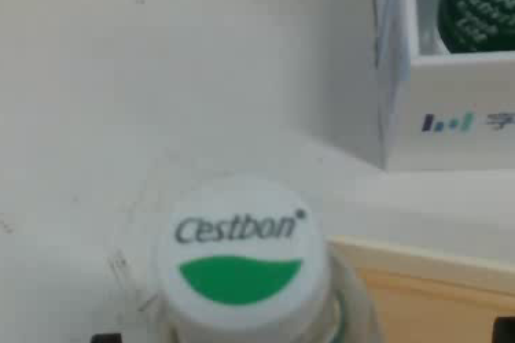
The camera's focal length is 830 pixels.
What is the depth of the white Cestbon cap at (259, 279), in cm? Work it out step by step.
True size ≈ 3.1 cm
Opposite edges: (163, 232), (318, 309)
Size in the image = √((318 - 163)² + (309 - 232)²) = 173 px
Distance = focal length × true size / size in the image = 830 × 3.1 / 173 = 14.9 cm
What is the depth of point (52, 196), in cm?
37.7
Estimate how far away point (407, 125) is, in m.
0.323
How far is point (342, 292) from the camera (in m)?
0.180
